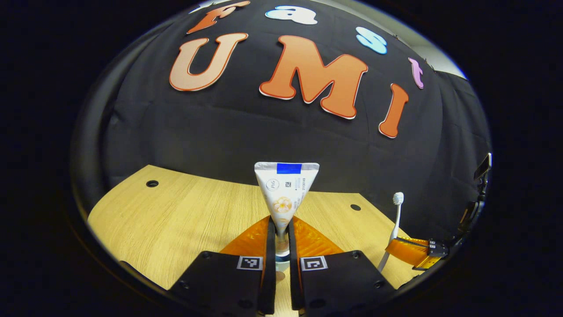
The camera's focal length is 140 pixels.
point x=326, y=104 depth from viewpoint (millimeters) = 473
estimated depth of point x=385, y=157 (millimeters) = 598
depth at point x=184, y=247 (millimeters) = 210
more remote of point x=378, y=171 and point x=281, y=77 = point x=378, y=171
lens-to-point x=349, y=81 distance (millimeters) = 437
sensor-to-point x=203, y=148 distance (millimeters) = 492
